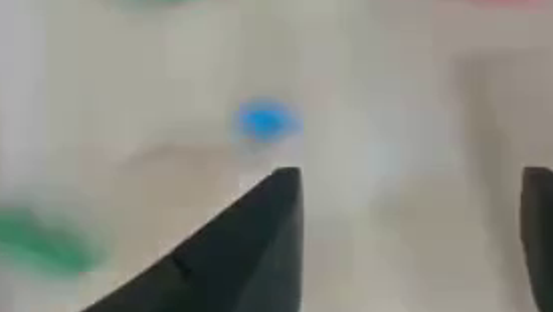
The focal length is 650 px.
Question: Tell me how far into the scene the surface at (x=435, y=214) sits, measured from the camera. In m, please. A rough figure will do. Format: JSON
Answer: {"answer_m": 0.22}

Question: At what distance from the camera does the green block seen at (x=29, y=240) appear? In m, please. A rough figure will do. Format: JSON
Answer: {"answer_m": 0.26}

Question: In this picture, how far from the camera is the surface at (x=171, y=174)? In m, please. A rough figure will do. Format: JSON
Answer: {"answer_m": 0.25}

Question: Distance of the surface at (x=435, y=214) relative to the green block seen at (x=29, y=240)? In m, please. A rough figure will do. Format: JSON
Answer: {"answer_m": 0.15}

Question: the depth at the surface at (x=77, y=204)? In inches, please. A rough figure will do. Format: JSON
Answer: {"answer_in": 10}

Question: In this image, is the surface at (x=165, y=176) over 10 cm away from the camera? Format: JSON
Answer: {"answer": true}

